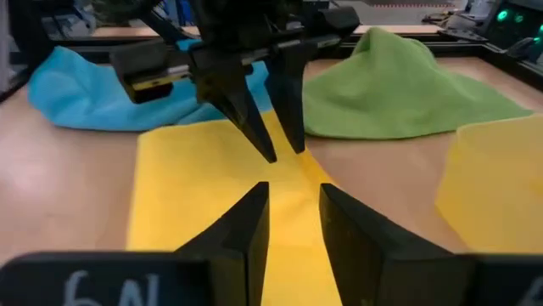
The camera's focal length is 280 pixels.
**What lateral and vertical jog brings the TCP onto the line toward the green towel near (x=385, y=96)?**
Go 119 millimeters to the right and 6 millimeters up.

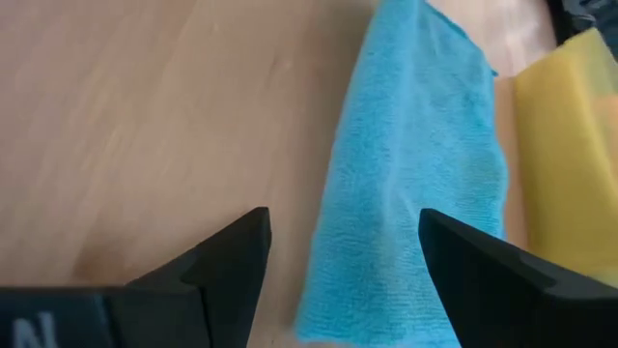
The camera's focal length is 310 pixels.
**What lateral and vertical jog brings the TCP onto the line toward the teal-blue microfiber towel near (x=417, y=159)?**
Go 41 millimeters to the right and 9 millimeters up.

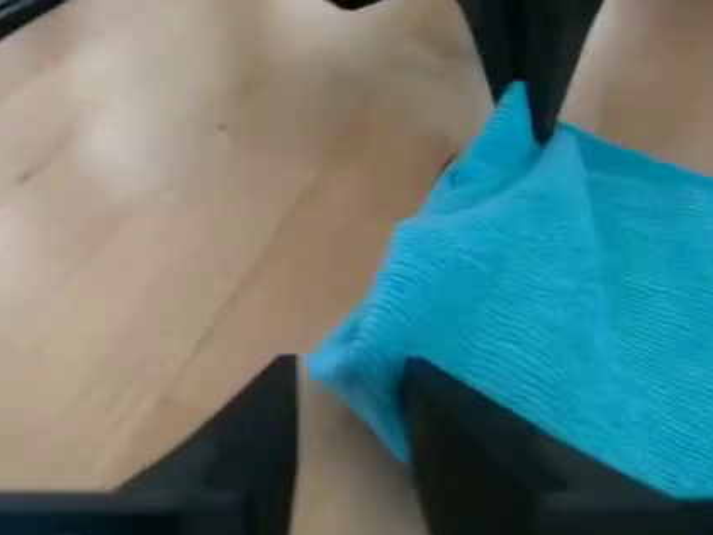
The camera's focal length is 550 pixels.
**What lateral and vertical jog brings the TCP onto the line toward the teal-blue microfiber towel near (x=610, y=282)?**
Go 75 millimeters to the right and 9 millimeters up.

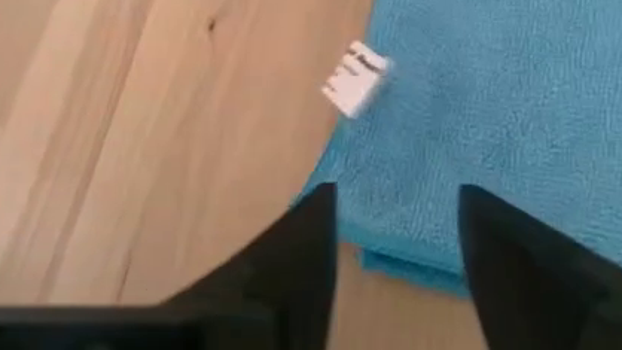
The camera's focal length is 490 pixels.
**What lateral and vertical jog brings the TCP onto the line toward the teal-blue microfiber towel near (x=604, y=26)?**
Go 70 millimeters to the right and 32 millimeters up.

